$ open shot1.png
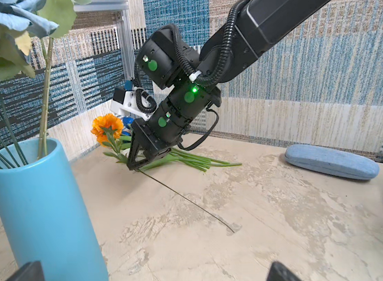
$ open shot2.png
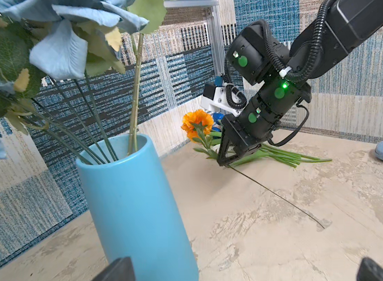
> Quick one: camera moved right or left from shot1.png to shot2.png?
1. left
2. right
1
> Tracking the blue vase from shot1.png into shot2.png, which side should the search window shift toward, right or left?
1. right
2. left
1
